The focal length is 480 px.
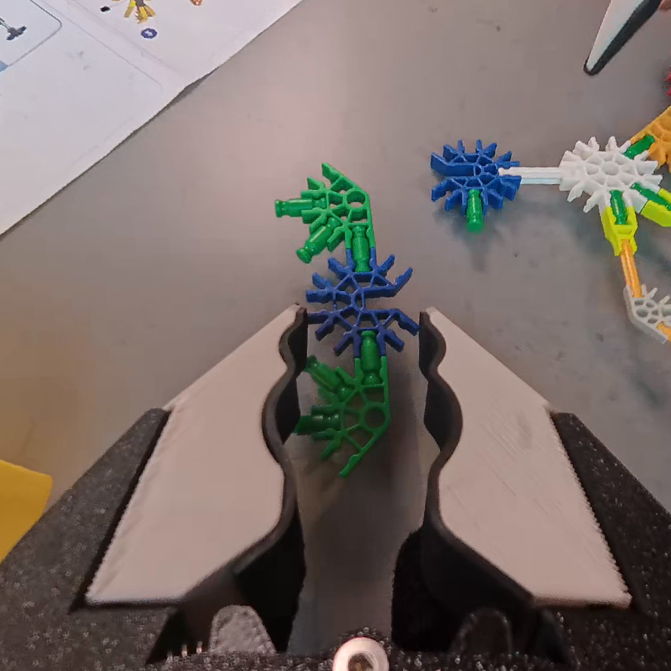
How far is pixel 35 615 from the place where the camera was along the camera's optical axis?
0.201 ft

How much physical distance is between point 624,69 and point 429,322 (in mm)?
192

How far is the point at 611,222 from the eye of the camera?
0.173 m

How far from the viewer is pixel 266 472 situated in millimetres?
81

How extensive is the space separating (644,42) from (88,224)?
0.874 ft

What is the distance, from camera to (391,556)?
0.147 meters

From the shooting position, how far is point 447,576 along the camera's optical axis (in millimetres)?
70

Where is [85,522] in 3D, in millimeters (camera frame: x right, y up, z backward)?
(-37, -29, -74)

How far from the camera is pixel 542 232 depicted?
19.1 cm

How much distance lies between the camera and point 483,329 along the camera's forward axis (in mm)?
176

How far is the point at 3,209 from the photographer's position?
0.198m

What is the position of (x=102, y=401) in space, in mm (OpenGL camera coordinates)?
(-78, -24, -168)

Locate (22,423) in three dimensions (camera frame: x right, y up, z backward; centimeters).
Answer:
(-10.3, -3.1, -16.6)

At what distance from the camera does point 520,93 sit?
0.720 ft
